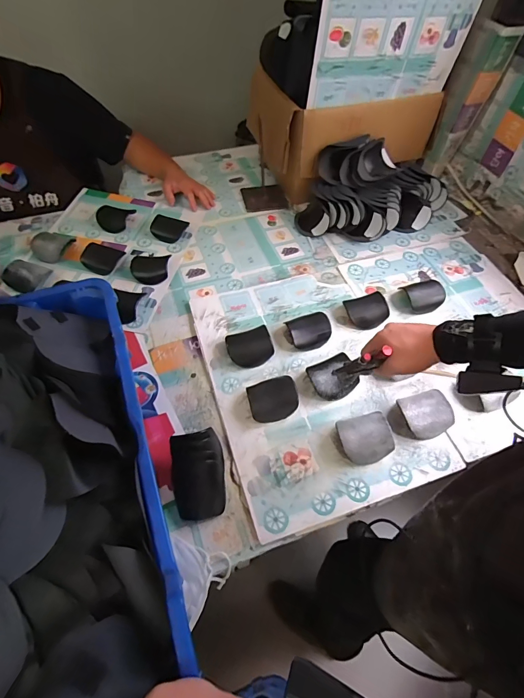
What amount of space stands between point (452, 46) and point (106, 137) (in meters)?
0.967

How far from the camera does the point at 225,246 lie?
96.0 centimetres

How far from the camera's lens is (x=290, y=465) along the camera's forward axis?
624mm

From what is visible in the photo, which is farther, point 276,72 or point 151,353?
point 276,72

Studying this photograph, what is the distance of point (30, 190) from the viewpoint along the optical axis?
1.038 meters

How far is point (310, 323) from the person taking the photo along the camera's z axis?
0.759 m

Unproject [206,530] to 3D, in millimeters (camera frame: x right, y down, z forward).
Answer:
(-89, 292, 572)

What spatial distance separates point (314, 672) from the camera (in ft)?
1.043

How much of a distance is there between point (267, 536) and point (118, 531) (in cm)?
23.6

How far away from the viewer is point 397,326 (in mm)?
523

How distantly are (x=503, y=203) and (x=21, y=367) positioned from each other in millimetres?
1233

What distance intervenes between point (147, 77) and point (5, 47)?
0.553 metres

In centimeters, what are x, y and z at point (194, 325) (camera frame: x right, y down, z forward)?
(-15.0, -5.1, 78.7)

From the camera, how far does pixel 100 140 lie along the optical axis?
108.5 cm

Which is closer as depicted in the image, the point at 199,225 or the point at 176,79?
the point at 199,225

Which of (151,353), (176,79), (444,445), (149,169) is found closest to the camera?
(444,445)

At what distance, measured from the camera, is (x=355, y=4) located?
0.720 meters

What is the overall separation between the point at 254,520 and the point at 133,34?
73.91 inches

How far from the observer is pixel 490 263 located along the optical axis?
36.49 inches

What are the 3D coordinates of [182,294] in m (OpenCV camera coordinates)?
(-0.190, -0.130, 0.851)

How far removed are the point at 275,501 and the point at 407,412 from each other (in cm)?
28.7

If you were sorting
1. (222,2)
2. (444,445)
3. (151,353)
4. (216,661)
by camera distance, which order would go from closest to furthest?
1. (444,445)
2. (151,353)
3. (216,661)
4. (222,2)

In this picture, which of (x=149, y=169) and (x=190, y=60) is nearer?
(x=149, y=169)
